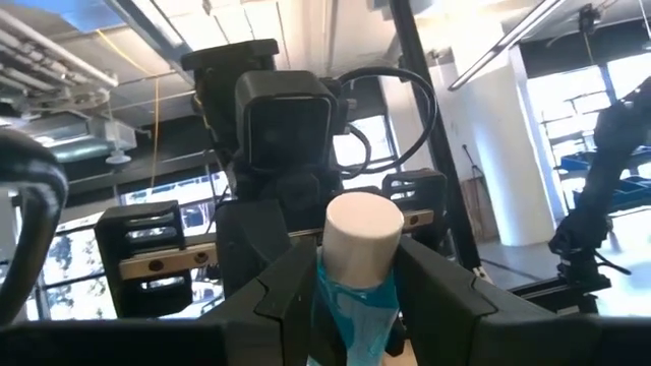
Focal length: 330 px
<question>From the camera's perspective on the wrist, up or down to point at the cap located at (362, 240)? Tell me briefly.</question>
<answer>Up, in the camera frame.</answer>
